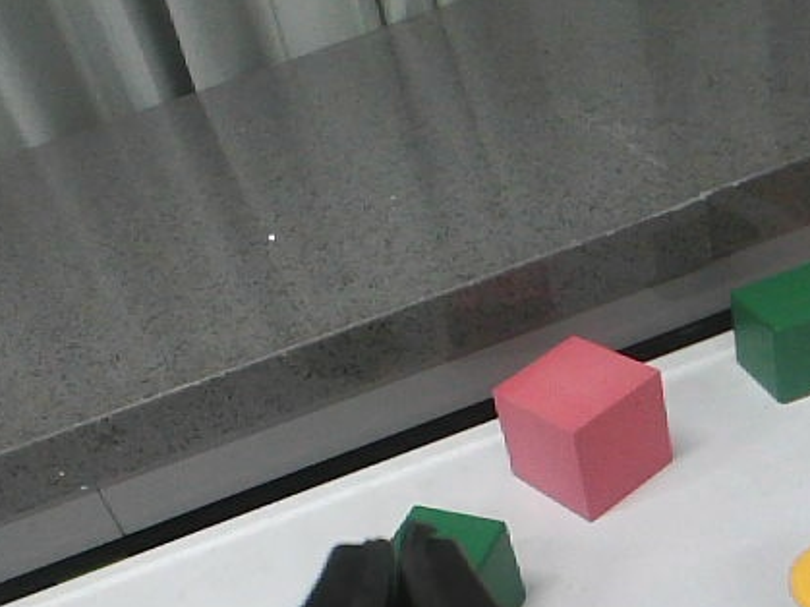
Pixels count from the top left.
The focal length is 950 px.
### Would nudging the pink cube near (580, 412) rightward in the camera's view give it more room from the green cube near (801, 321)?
no

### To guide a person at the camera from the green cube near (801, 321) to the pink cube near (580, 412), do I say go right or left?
left

